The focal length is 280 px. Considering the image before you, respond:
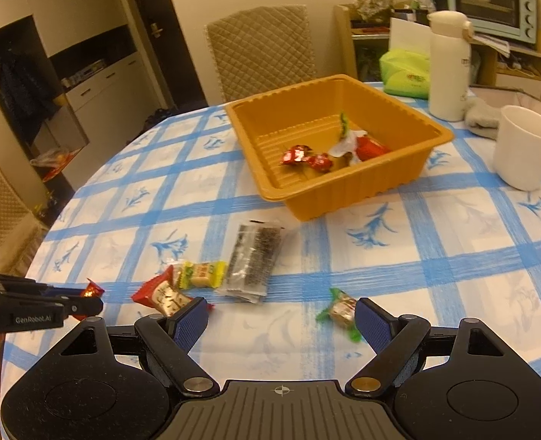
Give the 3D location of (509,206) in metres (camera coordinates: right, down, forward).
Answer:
(0.278, -0.020, 0.247)

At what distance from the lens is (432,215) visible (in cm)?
26.9

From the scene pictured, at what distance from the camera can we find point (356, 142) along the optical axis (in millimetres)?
360

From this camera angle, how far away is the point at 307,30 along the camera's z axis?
98.8cm

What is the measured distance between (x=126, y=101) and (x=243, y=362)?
2974mm

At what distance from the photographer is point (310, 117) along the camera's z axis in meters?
0.470

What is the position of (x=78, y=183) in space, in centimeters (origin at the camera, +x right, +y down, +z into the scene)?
(-156.1, -31.2, 193.0)

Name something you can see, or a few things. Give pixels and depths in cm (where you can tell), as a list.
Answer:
- white mug (525, 149)
- green sweet (340, 309): 21.0 cm
- white flask (449, 64): 33.1 cm
- quilted chair (261, 49): 106.2 cm
- yellow packet (200, 275): 27.3 cm
- larger red packet (372, 149): 32.5 cm

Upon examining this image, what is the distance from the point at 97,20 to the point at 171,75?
46.86 inches

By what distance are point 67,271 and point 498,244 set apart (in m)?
0.563

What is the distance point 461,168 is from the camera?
1.015 feet

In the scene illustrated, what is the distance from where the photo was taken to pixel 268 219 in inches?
12.75

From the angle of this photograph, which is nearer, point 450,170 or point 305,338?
point 305,338

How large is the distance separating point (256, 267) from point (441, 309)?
0.167 meters

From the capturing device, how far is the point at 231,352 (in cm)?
22.0

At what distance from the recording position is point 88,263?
35.1 centimetres

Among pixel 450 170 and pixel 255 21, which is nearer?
pixel 450 170

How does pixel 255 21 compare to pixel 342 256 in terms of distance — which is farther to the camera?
pixel 255 21
